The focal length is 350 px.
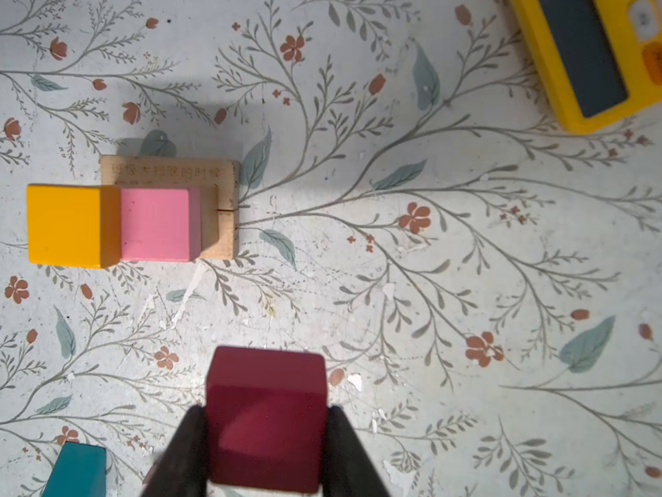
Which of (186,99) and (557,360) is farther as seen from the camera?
(557,360)

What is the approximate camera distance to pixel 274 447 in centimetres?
8.6

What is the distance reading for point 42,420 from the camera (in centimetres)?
20.5

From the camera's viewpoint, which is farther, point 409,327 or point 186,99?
point 409,327

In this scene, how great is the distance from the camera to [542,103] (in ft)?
0.627

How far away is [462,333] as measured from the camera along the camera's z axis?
0.207 m

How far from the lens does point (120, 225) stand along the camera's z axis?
0.130 metres

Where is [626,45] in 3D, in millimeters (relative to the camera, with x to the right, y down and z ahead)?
(126, -83, 173)

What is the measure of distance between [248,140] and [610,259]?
19.4 centimetres

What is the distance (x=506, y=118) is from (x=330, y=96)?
89 mm

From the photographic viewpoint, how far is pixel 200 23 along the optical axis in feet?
0.571

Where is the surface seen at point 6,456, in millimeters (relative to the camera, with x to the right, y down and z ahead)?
(-218, 133, 207)

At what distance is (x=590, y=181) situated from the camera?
7.80 inches

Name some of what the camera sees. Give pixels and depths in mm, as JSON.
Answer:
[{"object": "red cube", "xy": [265, 380], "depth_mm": 85}]

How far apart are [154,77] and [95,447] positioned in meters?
0.219

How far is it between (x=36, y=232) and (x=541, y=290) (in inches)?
9.34

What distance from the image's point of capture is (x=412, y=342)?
0.207 m

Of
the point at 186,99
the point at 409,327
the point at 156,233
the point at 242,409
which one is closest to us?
the point at 242,409
